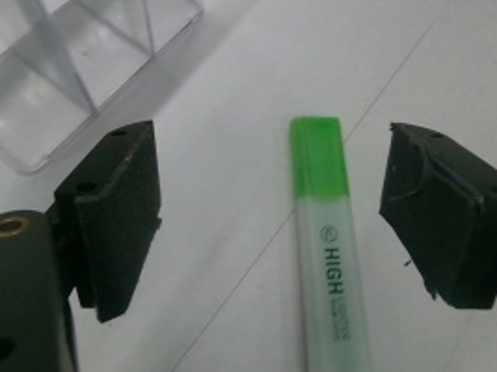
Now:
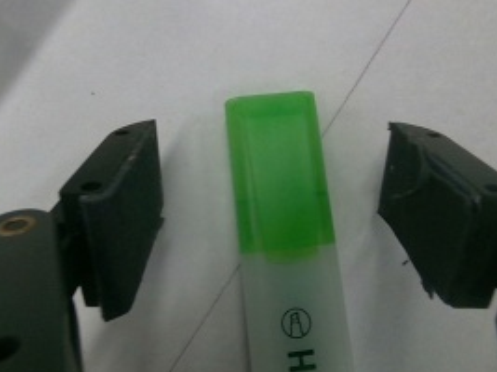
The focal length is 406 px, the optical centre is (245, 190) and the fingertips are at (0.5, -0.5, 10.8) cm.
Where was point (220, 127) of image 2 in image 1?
[283, 135]
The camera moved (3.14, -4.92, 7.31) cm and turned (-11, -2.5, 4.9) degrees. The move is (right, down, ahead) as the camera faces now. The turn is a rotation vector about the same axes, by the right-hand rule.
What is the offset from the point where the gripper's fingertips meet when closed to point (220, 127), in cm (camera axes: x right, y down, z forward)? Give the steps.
In image 1: (283, 135)
Lens distortion: small
With the camera's turn undone = (283, 135) rotated by (11, 2.5, -4.9) degrees = (295, 48)
Disparity in y = 48 - 127 = -79 px
Pixels from centre = 48 - 190 = -142 px
Depth = (focal length × move down - pixels from centre × move ahead) / disparity = (406 × (-4.92) - (-142) × 7.31) / (-79) = (-1997.52 - (-1038.02)) / (-79) = -959.5 / (-79) = 12.1 cm
Right of the camera = (x - centre x) × depth / focal length = (220 - 245) × 12.1 / 406 = -0.7 cm
Down from the camera = (y - centre y) × depth / focal length = (127 - 190) × 12.1 / 406 = -1.9 cm
Offset = (right, down, depth) - fingertips = (-0.7, -1.9, 12.1) - (0.5, -0.5, 10.8) = (-1.2, -1.4, 1.3) cm
Between the fingers? no
